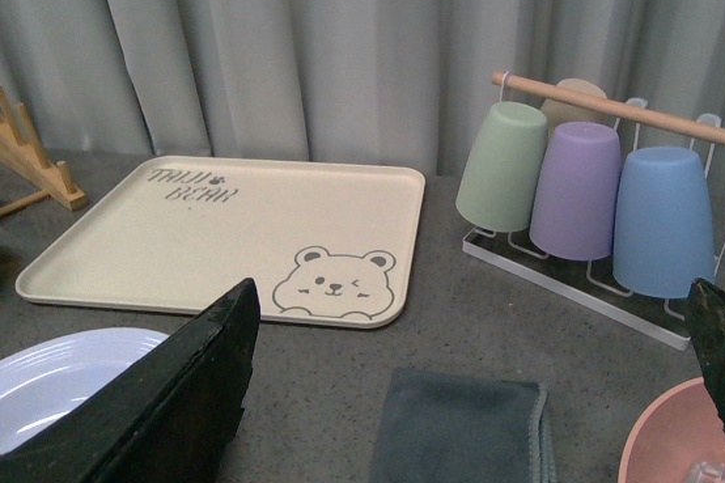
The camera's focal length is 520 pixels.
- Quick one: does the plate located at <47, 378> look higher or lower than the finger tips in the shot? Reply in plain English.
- In the shot, the plate located at <47, 378> appears lower than the finger tips.
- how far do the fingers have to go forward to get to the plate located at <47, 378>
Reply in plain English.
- In the gripper's forward direction, the gap from the tips to the plate located at <47, 378> measures 7.3 in.
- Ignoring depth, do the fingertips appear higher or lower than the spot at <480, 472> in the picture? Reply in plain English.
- In the picture, the fingertips appear higher than the spot at <480, 472>.
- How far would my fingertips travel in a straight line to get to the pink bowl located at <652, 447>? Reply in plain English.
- The pink bowl located at <652, 447> sits 10.2 in from the gripper's fingertips.
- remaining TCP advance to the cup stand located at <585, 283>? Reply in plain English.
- The forward offset of the cup stand located at <585, 283> from the gripper's fingertips along the tool axis is 11.9 in.
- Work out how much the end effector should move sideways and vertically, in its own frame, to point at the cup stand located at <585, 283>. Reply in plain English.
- In the gripper frame, pointing the fingers straight at the cup stand located at <585, 283> calls for a shift of 5.8 in to the right and 10.5 in down.
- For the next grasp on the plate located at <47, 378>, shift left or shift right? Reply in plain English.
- For alignment with the plate located at <47, 378>, the direction of travel is left.
